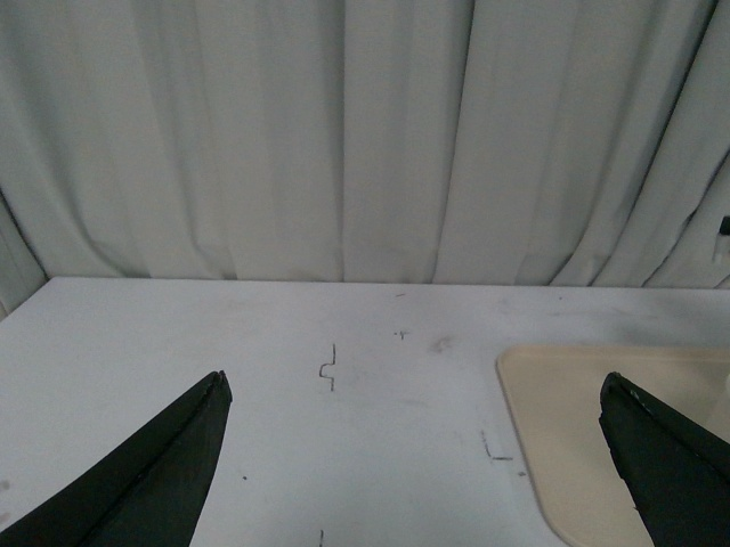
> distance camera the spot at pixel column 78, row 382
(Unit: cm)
45 cm
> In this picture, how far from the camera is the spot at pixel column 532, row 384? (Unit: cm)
45 cm
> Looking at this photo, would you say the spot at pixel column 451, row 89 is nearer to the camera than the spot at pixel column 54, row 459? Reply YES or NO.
NO
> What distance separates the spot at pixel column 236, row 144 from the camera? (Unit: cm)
48 cm
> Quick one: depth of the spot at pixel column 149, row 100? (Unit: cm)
46 cm
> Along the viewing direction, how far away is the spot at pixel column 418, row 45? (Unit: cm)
42 cm
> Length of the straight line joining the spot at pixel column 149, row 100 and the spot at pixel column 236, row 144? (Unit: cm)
9 cm
